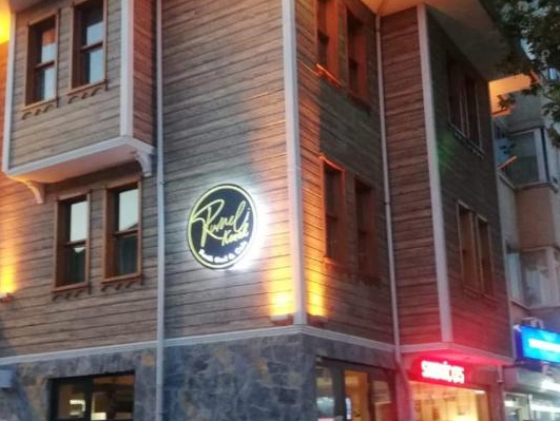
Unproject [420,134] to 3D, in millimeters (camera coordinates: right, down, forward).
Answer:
(2516, -1360, 14681)

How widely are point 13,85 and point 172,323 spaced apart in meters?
5.50

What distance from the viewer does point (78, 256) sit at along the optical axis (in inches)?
535

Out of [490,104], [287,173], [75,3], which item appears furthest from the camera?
[490,104]

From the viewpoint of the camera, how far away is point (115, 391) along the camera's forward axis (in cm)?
1250

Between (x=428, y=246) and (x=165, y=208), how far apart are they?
4.63 metres

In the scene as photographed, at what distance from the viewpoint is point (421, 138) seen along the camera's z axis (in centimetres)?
1466

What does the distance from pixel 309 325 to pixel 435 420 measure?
4717 mm

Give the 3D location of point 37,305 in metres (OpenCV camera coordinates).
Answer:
(-4.17, 1.63, 13.67)

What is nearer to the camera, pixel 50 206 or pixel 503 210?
pixel 50 206

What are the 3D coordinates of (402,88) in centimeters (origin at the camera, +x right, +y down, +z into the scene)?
(225, -225, 1506)

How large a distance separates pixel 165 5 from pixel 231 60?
1911mm

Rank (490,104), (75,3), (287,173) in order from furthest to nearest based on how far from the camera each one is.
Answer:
1. (490,104)
2. (75,3)
3. (287,173)

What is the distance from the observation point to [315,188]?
12.0 metres

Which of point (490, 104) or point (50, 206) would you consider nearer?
point (50, 206)

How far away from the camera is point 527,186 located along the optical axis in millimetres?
21010

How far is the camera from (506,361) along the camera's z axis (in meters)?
16.4

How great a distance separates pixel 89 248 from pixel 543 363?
10.7 metres

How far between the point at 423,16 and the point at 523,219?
7745mm

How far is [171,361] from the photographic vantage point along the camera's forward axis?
11.9 m

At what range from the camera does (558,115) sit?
13.6 meters

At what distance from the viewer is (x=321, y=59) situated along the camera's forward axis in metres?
13.3

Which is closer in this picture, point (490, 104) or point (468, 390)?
point (468, 390)
